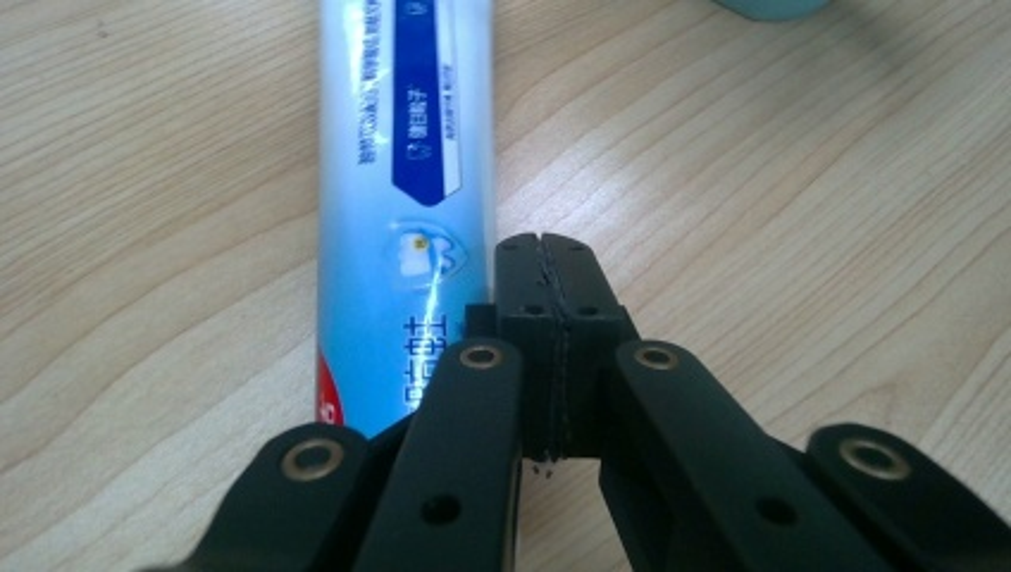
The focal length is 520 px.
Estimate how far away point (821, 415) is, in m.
0.134
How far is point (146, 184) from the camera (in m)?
0.134
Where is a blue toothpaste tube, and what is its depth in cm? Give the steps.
Location: (406, 51)
Endpoints: (320, 218), (492, 218)
Size in pixels = 492 - 320 = 172 px
Physical size ≈ 3.9 cm
Distance = focal length · physical size / size in pixels = 520 · 3.9 / 172 = 11.8 cm
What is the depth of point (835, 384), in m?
0.137
